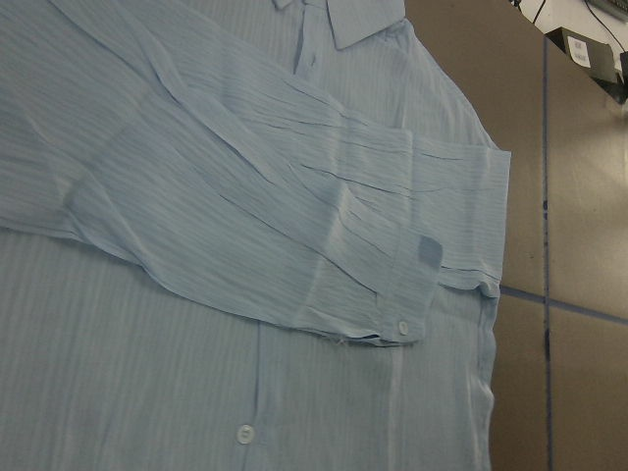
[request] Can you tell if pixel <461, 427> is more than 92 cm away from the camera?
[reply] Nope
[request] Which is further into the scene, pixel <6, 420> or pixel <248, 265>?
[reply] pixel <248, 265>
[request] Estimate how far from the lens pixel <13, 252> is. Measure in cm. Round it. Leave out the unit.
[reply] 25
